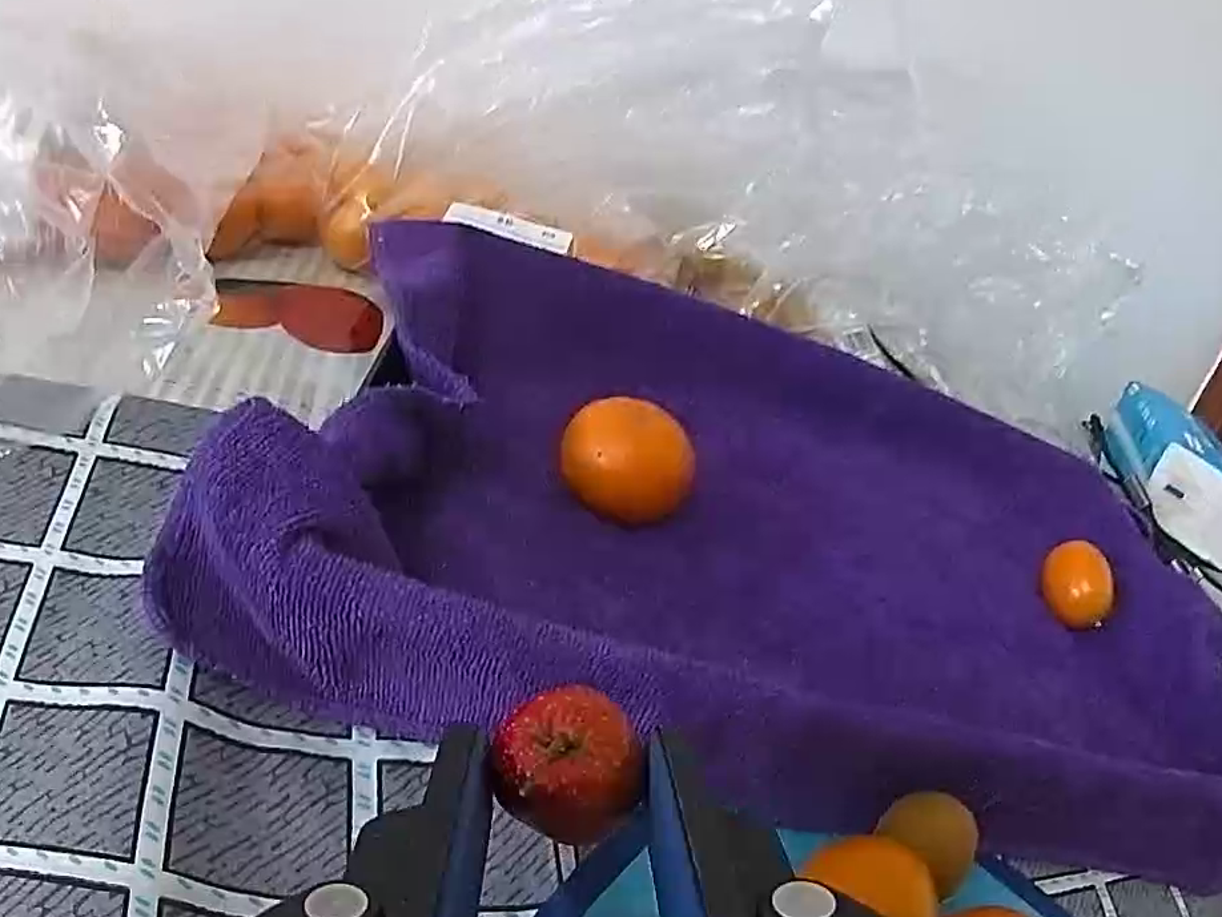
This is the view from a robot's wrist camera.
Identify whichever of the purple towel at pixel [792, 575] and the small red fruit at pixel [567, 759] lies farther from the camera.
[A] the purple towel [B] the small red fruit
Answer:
[A]
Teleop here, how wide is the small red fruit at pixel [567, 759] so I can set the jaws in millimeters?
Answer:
22 millimetres
